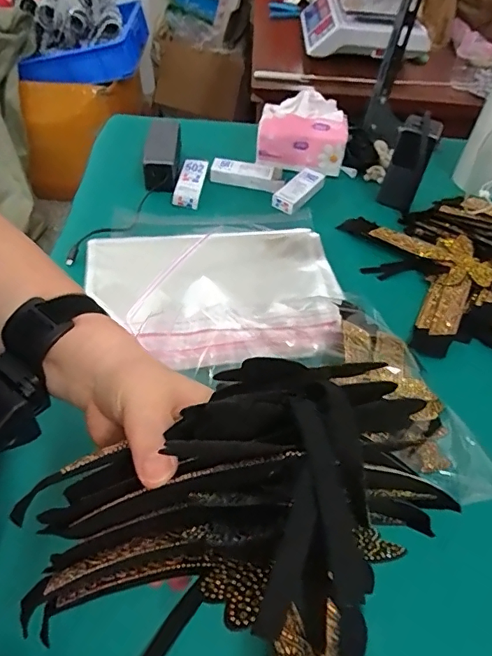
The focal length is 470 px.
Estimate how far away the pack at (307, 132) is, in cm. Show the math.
Edges: (257, 132), (348, 132)
Actual size ≈ 15.4 cm
Size in pixels = 348 - 257 = 91 px
Distance from the camera = focal length · actual size / size in pixels = 470 · 15.4 / 91 = 79.5 cm
